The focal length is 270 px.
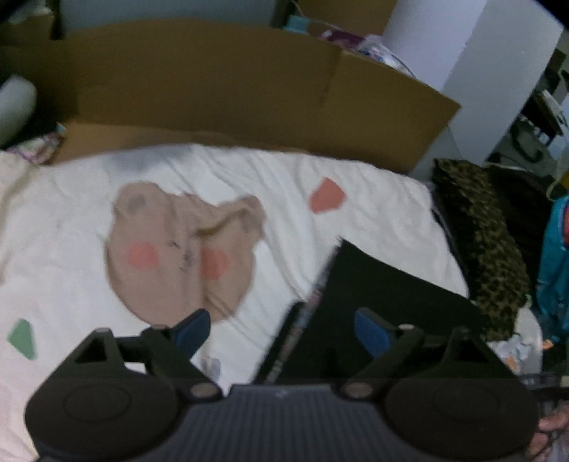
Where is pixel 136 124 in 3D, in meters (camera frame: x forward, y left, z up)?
(0.424, 0.296, 0.240)

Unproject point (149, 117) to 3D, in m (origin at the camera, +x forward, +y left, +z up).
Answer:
(0.415, 0.262, 0.247)

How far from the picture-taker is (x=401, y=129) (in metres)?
0.410

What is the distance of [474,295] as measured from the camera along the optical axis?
1.100 feet

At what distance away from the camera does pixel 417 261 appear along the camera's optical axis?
36.1 cm

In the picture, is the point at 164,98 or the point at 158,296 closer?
the point at 158,296

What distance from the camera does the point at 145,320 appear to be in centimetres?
22.5

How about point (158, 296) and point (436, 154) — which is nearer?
point (158, 296)

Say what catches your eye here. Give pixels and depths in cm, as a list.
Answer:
- white bear-print bedspread (249, 185): 36.0 cm
- folded black garment (384, 291): 28.2 cm
- leopard-print cushion (480, 242): 33.2 cm

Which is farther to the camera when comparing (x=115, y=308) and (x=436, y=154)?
(x=436, y=154)

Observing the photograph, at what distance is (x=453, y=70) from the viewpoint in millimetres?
320

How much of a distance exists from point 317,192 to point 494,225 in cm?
32.0

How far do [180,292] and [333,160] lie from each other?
34.3 centimetres

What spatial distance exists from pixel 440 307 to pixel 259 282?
22.6 centimetres

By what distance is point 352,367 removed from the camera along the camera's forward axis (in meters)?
0.222

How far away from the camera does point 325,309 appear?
0.256 meters

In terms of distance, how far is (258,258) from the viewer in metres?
0.300

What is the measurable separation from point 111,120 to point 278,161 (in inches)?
14.58
